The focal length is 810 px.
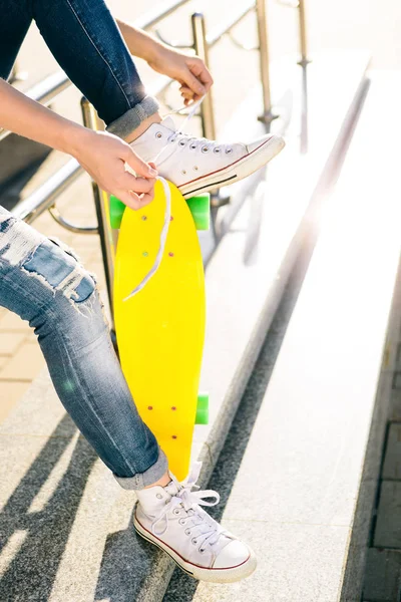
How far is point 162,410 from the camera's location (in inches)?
71.8

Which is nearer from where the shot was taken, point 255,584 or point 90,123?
point 255,584

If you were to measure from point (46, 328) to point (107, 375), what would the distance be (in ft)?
0.49

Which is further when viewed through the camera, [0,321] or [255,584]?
[0,321]

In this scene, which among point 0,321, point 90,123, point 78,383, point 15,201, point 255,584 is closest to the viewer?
point 78,383

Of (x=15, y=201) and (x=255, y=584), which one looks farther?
(x=15, y=201)

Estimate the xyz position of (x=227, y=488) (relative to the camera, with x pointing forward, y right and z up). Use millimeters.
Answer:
(2051, 67, -472)

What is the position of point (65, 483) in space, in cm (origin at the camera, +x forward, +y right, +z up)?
(196, -33, -44)

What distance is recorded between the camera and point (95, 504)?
6.14 ft

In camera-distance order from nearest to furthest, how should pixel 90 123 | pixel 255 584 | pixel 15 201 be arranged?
pixel 255 584
pixel 90 123
pixel 15 201

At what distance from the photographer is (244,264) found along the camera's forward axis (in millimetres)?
2914

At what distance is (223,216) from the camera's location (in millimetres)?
3299

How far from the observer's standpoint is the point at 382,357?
8.39ft

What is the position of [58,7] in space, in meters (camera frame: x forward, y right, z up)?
(1.66, -0.29, 0.60)

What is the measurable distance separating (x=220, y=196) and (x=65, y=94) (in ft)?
13.5

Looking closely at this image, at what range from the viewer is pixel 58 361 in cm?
145

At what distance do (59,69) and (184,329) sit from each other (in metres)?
0.73

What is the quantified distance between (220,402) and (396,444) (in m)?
0.90

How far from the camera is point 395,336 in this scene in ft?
10.5

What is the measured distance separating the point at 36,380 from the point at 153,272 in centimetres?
91

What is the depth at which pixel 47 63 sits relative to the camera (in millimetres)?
7328

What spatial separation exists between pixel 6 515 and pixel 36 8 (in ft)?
3.64

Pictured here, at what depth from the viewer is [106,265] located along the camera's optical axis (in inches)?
94.0
